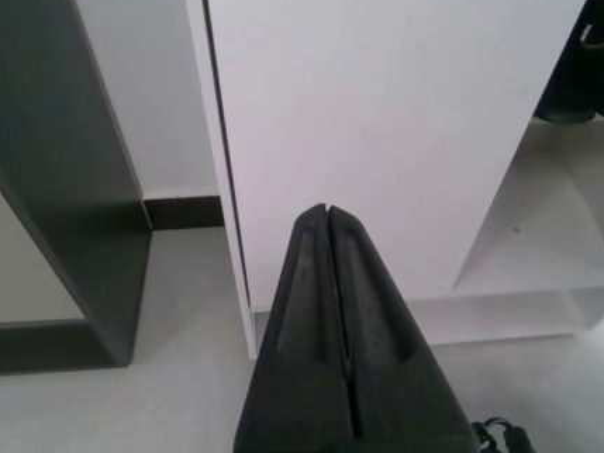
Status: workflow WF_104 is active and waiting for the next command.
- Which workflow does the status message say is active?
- The active workflow is WF_104.
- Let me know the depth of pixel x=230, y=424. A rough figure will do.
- 53 centimeters.
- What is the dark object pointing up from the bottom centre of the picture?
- It is the pair of black gripper fingers, closed together.
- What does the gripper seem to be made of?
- It seems to be made of black plastic.
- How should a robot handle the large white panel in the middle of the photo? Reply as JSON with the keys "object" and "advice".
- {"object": "large white panel", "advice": "Approach slowly and touch it gently so the smooth surface isn't scratched or knocked."}
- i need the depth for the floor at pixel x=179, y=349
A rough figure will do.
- 59 centimeters.
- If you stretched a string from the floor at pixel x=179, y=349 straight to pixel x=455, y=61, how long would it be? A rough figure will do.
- 47 centimeters.
